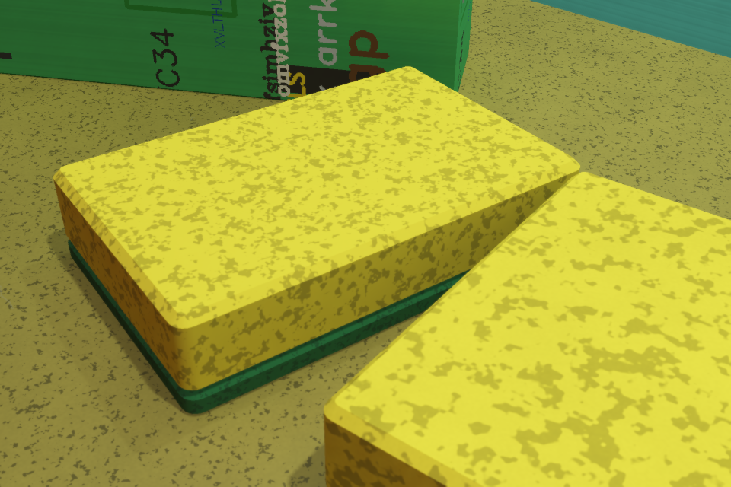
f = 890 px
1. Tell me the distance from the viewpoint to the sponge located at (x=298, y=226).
0.202 m
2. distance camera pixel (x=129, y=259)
0.192 m
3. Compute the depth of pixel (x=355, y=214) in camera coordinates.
0.206 m
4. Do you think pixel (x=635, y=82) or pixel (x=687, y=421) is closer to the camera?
Pixel (x=687, y=421)
